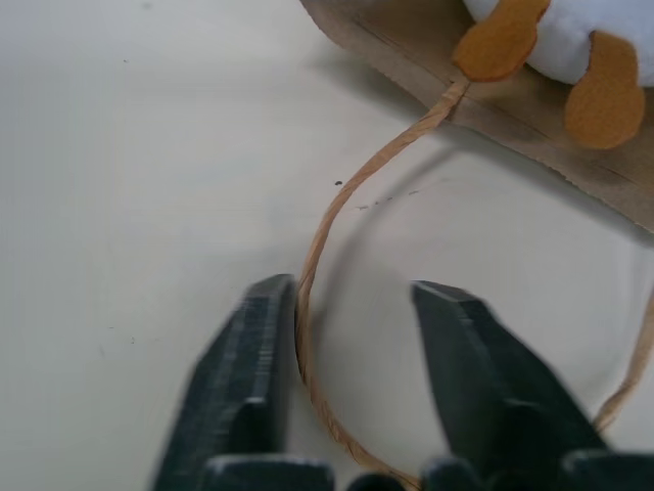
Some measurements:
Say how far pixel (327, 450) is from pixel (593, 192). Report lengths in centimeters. I'd say 11.4cm.
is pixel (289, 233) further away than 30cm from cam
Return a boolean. false
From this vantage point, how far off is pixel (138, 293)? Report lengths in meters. Estimated at 0.102m.
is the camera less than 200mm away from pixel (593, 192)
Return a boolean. true
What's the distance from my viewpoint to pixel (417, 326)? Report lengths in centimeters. The camera is 10.4cm from pixel (417, 326).
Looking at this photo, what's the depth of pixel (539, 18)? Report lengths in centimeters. 11.0cm.
